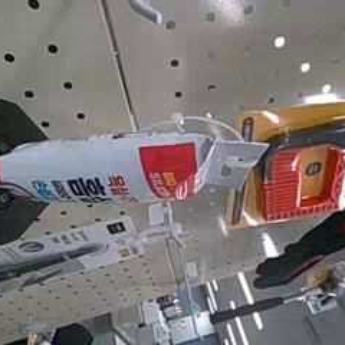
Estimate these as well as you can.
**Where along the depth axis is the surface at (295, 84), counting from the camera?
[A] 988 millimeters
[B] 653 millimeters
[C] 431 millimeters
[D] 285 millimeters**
[D] 285 millimeters

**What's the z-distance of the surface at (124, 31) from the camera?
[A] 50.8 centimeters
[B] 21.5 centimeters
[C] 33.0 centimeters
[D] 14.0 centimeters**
[B] 21.5 centimeters

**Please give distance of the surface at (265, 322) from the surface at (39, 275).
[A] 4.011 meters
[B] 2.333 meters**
[A] 4.011 meters

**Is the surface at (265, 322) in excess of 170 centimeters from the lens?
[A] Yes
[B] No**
[A] Yes

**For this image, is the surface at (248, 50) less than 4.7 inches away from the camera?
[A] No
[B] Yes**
[A] No

